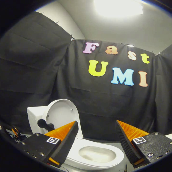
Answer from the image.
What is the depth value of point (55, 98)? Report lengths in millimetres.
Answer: about 1215 millimetres
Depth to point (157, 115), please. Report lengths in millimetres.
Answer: about 647 millimetres
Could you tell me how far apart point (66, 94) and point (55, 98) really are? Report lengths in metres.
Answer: about 0.223 metres
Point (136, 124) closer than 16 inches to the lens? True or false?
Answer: false
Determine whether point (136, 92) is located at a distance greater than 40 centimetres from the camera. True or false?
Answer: true
